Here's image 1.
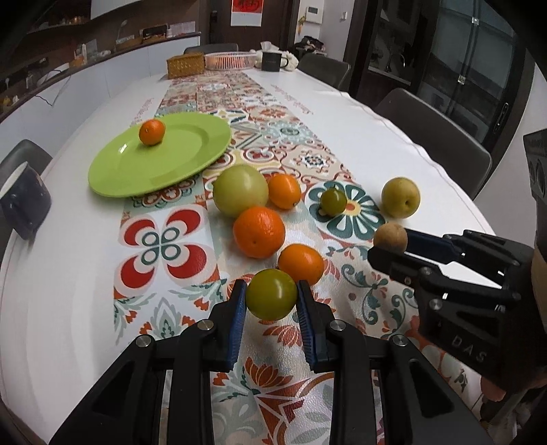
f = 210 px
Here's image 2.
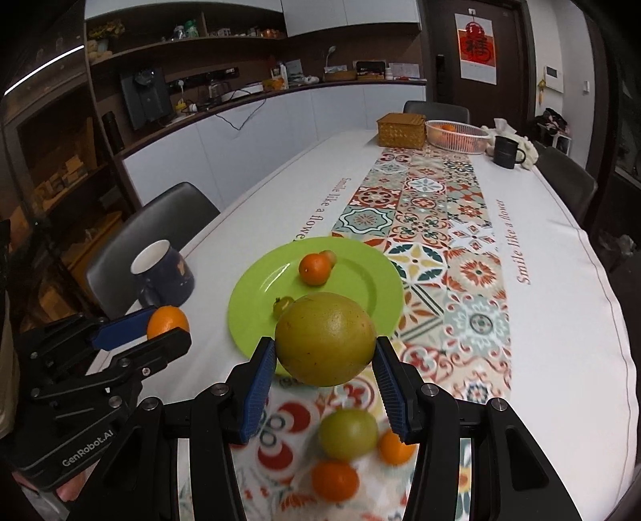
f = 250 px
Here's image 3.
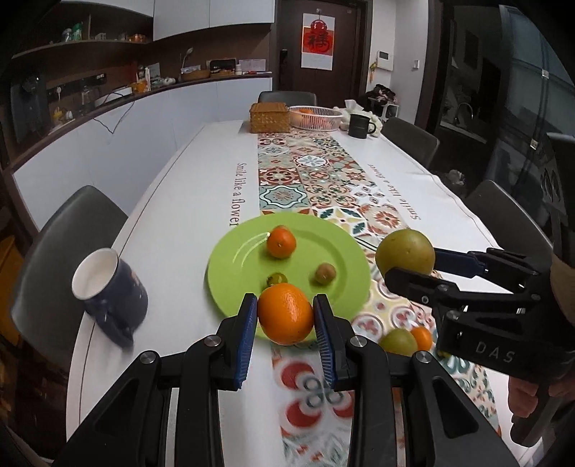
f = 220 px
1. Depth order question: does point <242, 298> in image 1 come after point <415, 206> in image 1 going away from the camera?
No
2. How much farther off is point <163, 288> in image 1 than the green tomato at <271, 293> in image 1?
Seen from the camera, point <163, 288> in image 1 lies further off than the green tomato at <271, 293> in image 1 by about 4.6 cm.
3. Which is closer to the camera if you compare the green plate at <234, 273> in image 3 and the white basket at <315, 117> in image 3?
Of the two, the green plate at <234, 273> in image 3 and the white basket at <315, 117> in image 3, the one nearest the camera is the green plate.
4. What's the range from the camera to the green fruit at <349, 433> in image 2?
The estimated depth of the green fruit at <349, 433> in image 2 from the camera is 15.8 cm.
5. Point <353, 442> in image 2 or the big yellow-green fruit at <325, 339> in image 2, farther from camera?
Between the big yellow-green fruit at <325, 339> in image 2 and point <353, 442> in image 2, the one that lies farther from the camera is point <353, 442> in image 2.
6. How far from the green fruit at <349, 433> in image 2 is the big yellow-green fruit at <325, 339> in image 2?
The real-world distance between the big yellow-green fruit at <325, 339> in image 2 and the green fruit at <349, 433> in image 2 is approximately 11.0 cm.
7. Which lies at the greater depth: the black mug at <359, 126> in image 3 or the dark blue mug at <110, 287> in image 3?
Out of the black mug at <359, 126> in image 3 and the dark blue mug at <110, 287> in image 3, the one further from the camera is the black mug.
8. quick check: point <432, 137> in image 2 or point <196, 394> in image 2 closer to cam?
For point <432, 137> in image 2 versus point <196, 394> in image 2, closer to the camera is point <196, 394> in image 2.
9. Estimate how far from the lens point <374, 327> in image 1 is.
Relative to the camera, point <374, 327> in image 1 sits at a depth of 14.3 cm.
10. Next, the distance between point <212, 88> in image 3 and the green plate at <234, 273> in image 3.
Taking depth into account, point <212, 88> in image 3 and the green plate at <234, 273> in image 3 are 180.9 cm apart.
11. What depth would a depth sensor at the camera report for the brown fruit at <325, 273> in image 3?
Looking through the camera, the brown fruit at <325, 273> in image 3 is about 27.2 cm away.
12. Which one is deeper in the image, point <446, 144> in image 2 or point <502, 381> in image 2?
When point <502, 381> in image 2 and point <446, 144> in image 2 are compared by camera distance, the farther is point <446, 144> in image 2.
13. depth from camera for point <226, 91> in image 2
The distance from the camera to point <226, 91> in image 2 is 118.0 cm.
